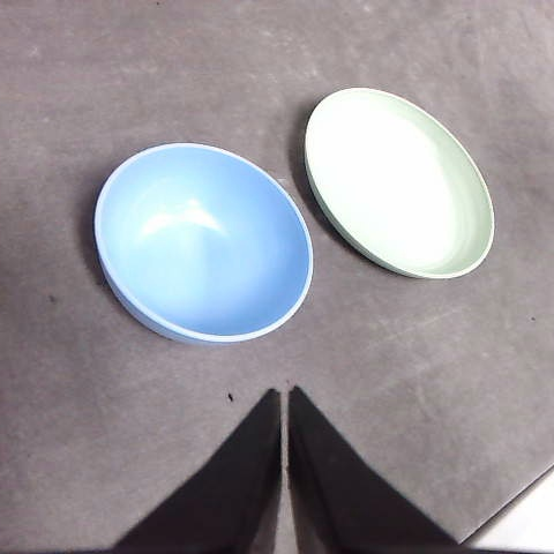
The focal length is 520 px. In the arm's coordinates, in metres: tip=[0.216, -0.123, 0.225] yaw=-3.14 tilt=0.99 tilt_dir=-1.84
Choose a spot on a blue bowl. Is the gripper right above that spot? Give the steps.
Blue bowl: pixel (204, 242)
Where the gripper would land: (144, 526)
Error right in the image ≈ 0.013 m
Error up in the image ≈ 0.179 m
Image right, in the arm's axes = (cos(yaw), sin(yaw)) = (cos(-3.14), sin(-3.14)) = (-1.000, -0.002)
Image up, in the arm's axes = (-sin(yaw), cos(yaw)) = (0.002, -1.000)
Move = error right × image right + error up × image up = 0.013 × (-1.000, -0.002) + 0.179 × (0.002, -1.000) = (-0.013, -0.179) m
New position = tip + move = (0.216, -0.123) + (-0.013, -0.179) = (0.203, -0.302) m
Length of the move = √((-0.013)² + (-0.179)²) = 0.179 m
Lined up (within 0.02 m)? 0.179 ≥ 0.02, so no
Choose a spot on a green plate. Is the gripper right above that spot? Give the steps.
Green plate: pixel (399, 181)
Where the gripper would land: (144, 526)
Error right in the image ≈ 0.195 m
Error up in the image ≈ 0.308 m
Image right, in the arm's axes = (cos(yaw), sin(yaw)) = (cos(-3.14), sin(-3.14)) = (-1.000, -0.002)
Image up, in the arm's axes = (-sin(yaw), cos(yaw)) = (0.002, -1.000)
Move = error right × image right + error up × image up = 0.195 × (-1.000, -0.002) + 0.308 × (0.002, -1.000) = (-0.194, -0.308) m
New position = tip + move = (0.216, -0.123) + (-0.194, -0.308) = (0.022, -0.431) m
Length of the move = √((-0.194)² + (-0.308)²) = 0.364 m
Lined up (within 0.02 m)? 0.364 ≥ 0.02, so no
